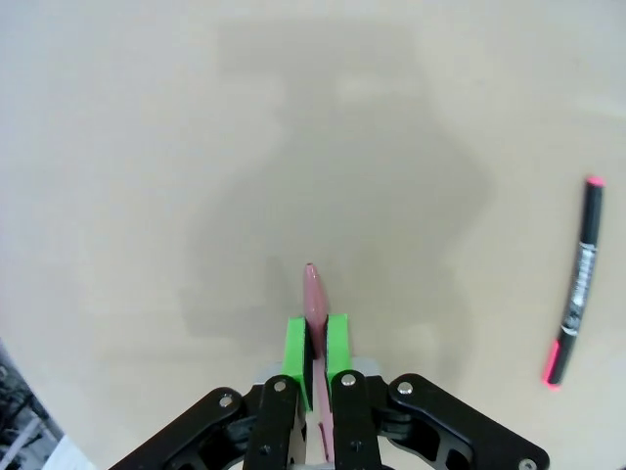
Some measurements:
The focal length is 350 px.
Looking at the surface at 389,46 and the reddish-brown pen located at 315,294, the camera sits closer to the surface at 389,46.
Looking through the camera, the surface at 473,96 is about 12.9 cm away.
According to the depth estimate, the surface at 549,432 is 20.3 cm from the camera.
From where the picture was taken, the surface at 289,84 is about 13.2 cm away.
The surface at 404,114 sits 13.4 cm from the camera.
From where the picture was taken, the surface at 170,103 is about 13.6 cm away.
